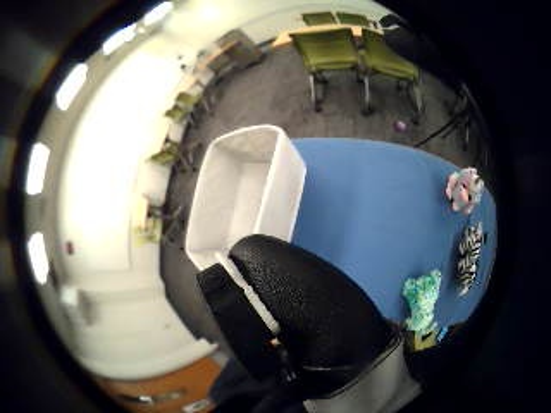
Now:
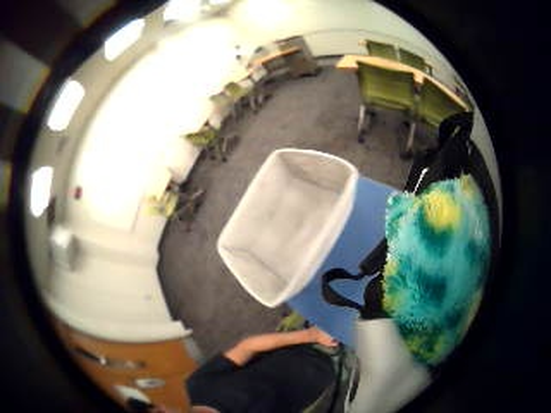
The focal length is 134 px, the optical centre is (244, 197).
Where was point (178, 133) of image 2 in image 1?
[142, 159]
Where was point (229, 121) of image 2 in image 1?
[189, 130]
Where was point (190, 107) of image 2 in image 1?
[148, 129]
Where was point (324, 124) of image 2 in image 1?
[280, 106]
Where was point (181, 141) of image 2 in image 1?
[148, 165]
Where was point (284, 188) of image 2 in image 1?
[236, 176]
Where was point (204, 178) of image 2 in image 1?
[181, 193]
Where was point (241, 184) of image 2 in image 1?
hidden
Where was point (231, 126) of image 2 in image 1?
[192, 135]
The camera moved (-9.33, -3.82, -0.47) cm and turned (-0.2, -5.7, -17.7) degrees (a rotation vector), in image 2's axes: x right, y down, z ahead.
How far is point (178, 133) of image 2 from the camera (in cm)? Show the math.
In image 1: (142, 159)
Lens distortion: too large to triangulate
Estimated depth ≈ 219.2 cm
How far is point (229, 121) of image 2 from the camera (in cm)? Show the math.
In image 1: (189, 130)
Lens distortion: too large to triangulate
Estimated depth ≈ 260.0 cm
